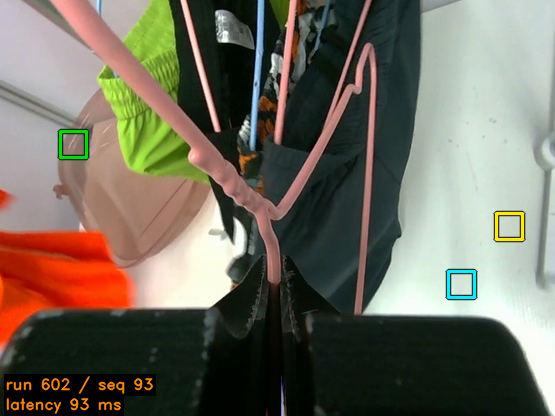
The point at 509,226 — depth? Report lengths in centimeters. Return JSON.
{"value_cm": 50.1}
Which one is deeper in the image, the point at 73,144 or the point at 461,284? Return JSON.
{"value": "point at 73,144"}
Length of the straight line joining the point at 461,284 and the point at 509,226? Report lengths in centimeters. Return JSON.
{"value_cm": 10.7}
